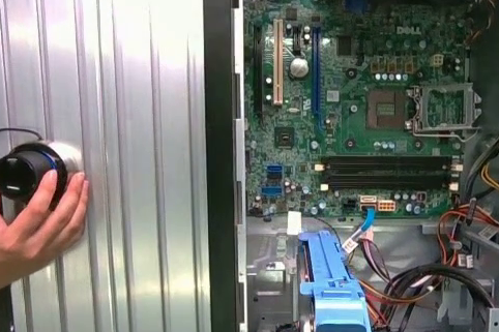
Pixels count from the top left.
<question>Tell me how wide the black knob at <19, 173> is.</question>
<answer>5.2 cm wide.</answer>
